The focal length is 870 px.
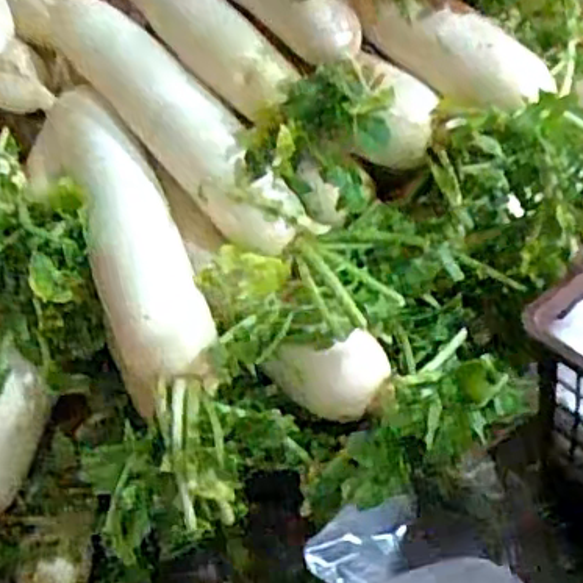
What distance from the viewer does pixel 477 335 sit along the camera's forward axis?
26.99 inches

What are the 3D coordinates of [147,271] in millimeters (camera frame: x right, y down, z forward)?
(-112, -15, 692)

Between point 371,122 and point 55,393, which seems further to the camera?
point 55,393

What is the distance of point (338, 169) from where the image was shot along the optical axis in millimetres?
625

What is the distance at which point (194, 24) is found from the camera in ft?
2.146

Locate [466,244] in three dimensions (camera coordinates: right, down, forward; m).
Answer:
(0.140, -0.037, 0.688)

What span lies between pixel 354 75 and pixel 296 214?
0.344 feet

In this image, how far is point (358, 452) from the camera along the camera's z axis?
592mm

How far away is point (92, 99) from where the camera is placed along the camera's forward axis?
66.9cm

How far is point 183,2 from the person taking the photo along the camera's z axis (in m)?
0.668

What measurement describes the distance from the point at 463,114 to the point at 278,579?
0.393 meters

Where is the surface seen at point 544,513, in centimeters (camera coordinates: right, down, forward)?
(20.5, 18.0, 68.9)

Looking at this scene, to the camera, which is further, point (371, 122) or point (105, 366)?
point (105, 366)

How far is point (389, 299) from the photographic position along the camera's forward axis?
1.969 feet

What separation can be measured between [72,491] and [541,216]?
432mm

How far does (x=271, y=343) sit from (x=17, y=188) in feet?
0.707

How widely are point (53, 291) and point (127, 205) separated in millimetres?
93

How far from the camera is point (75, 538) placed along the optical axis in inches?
27.20

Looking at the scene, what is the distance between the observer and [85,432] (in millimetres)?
724

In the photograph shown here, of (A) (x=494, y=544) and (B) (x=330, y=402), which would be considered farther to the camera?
(A) (x=494, y=544)

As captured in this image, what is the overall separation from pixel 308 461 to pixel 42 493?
0.770 feet
